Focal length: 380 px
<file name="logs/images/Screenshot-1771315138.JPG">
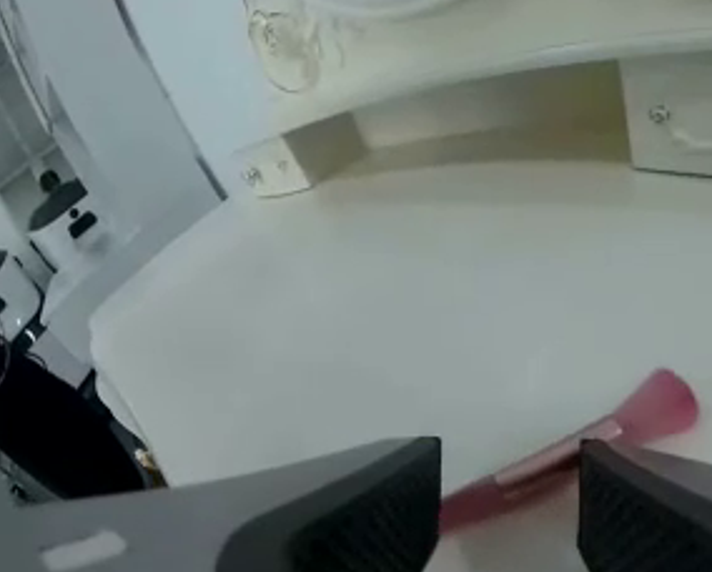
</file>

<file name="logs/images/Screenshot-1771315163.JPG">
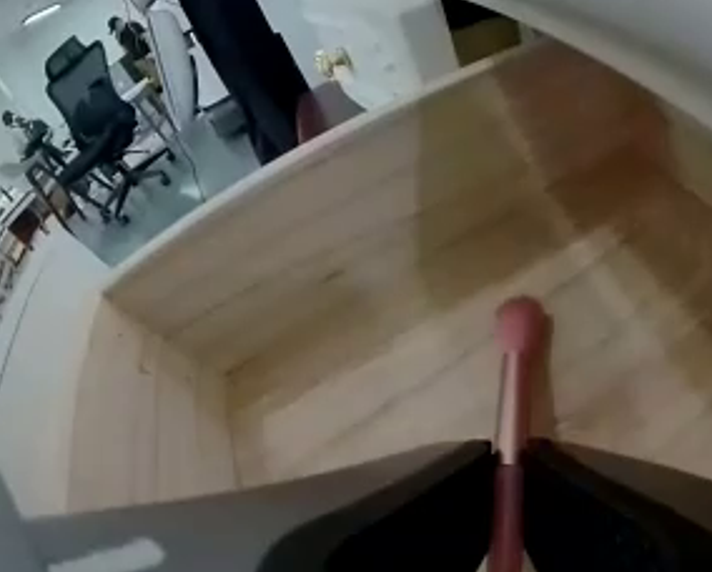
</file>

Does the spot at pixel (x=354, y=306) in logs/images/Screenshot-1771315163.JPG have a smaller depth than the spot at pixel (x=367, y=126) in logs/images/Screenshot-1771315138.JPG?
Yes.
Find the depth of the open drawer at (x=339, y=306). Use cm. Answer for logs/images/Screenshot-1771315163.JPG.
About 20.5 centimetres.
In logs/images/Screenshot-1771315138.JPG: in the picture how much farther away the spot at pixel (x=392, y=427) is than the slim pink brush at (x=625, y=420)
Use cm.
About 6.1 centimetres.
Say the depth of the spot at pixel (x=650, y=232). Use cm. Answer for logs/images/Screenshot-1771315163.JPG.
About 14.6 centimetres.
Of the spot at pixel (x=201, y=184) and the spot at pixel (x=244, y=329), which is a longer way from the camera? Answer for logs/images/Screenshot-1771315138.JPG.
The spot at pixel (x=201, y=184).
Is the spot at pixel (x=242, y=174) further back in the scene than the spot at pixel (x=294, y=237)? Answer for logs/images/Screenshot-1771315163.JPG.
Yes.
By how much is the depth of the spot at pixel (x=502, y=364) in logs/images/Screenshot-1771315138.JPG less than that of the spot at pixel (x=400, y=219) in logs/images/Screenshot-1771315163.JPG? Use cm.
2.8 centimetres.
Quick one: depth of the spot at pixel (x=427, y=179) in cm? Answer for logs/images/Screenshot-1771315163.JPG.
About 16.9 centimetres.
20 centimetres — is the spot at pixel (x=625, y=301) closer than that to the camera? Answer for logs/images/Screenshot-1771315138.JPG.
Yes.
